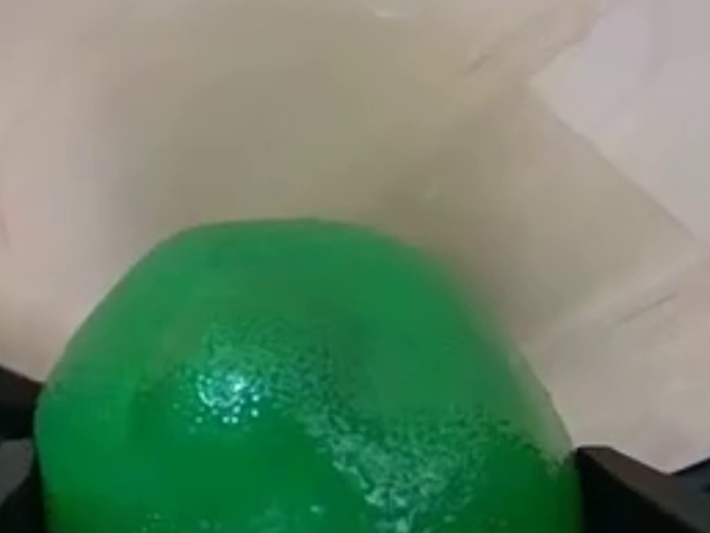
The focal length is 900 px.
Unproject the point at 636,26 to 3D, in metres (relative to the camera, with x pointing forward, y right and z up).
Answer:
(0.111, 0.032, 0.028)

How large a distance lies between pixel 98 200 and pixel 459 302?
55 mm

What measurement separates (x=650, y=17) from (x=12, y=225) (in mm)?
88

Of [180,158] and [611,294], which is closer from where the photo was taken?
[180,158]

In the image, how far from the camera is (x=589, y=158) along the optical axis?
0.126 meters

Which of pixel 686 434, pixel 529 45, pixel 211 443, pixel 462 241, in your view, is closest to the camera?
pixel 211 443

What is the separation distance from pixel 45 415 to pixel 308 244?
0.034 m

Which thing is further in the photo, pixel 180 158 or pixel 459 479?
pixel 180 158

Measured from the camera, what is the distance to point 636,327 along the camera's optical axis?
15.6 cm

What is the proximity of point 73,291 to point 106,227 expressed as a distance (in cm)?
1.6

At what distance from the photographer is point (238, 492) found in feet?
0.265

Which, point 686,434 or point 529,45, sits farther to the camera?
point 686,434

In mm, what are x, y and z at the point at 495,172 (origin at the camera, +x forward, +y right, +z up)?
(126, 19, 13)

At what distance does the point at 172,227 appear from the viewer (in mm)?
129

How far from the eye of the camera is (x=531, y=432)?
92 millimetres

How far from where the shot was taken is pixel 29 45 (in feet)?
0.343

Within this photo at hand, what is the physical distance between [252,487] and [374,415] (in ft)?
0.043

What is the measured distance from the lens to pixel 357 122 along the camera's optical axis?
4.64 inches

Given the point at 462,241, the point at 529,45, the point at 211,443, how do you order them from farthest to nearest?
1. the point at 462,241
2. the point at 529,45
3. the point at 211,443

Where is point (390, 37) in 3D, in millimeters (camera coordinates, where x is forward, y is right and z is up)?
(109, 4, 27)

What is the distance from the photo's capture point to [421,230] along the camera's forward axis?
0.134m

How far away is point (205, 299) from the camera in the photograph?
0.088 metres

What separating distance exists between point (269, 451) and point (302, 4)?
0.172ft
